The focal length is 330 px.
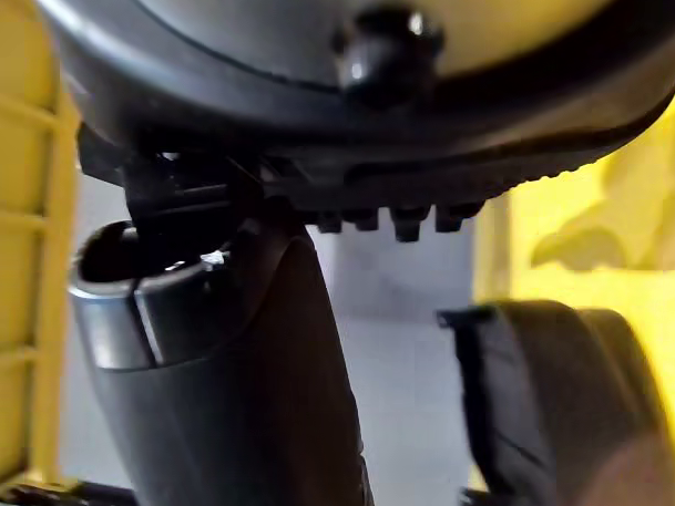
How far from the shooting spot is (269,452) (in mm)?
61

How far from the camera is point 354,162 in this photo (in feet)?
0.215

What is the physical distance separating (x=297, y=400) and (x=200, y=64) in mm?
61

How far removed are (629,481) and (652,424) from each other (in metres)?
0.022

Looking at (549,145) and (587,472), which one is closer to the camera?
(549,145)

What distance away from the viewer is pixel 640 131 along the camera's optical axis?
0.071 m

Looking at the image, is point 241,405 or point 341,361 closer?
point 241,405

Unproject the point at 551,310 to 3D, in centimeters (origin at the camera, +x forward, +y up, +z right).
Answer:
(14.1, -2.5, 9.2)

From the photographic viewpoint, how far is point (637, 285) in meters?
0.142

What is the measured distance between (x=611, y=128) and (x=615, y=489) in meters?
0.125

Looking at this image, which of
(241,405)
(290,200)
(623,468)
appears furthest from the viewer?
(623,468)

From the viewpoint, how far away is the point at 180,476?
63mm

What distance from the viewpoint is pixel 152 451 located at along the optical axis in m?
0.062

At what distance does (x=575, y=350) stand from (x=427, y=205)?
3.81 inches

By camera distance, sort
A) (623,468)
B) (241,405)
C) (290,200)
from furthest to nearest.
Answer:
(623,468) → (290,200) → (241,405)

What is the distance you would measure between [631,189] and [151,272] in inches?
7.78

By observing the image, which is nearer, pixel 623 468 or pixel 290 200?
pixel 290 200

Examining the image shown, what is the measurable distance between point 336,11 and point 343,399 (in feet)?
0.244

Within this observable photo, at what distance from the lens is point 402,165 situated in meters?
0.069

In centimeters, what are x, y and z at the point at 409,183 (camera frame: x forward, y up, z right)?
(7.6, 1.6, 1.6)

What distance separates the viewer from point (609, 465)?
11.4 cm

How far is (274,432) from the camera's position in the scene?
0.061 metres

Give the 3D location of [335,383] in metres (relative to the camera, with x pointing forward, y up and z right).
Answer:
(0.076, -0.030, 0.000)
